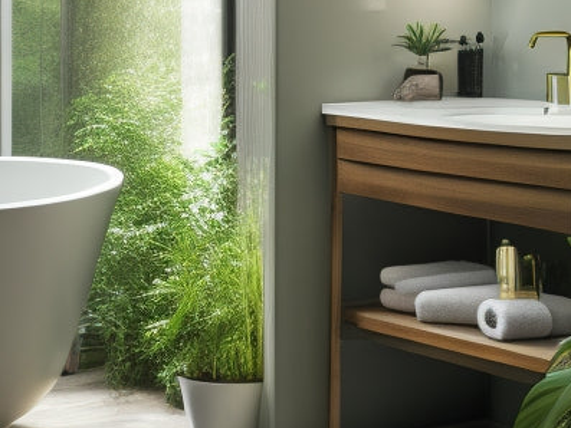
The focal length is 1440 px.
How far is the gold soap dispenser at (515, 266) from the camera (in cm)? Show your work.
Endpoints: (508, 240), (508, 299)
Physical size ≈ 13.3 cm
Size in the image = 299 − 240 = 59 px
Distance from the camera = focal length × physical size ÷ size in the image = 1440 × 13.3 ÷ 59 = 324.6 cm
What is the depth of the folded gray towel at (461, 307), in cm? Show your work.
Endpoints: (414, 303), (497, 297)
Physical size ≈ 19.1 cm
Size in the image = √((497 − 414)² + (303 − 297)²) = 83 px
Distance from the camera = focal length × physical size ÷ size in the image = 1440 × 19.1 ÷ 83 = 331.4 cm
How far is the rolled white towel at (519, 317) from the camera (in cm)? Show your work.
Endpoints: (476, 320), (552, 320)
Physical size ≈ 16.5 cm
Size in the image = 552 − 476 = 76 px
Distance from the camera = focal length × physical size ÷ size in the image = 1440 × 16.5 ÷ 76 = 312.6 cm
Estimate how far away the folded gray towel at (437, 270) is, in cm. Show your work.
Endpoints: (379, 276), (494, 270)
Physical size ≈ 28.3 cm
Size in the image = √((494 − 379)² + (276 − 270)²) = 115 px
Distance from the camera = focal length × physical size ÷ size in the image = 1440 × 28.3 ÷ 115 = 354.4 cm
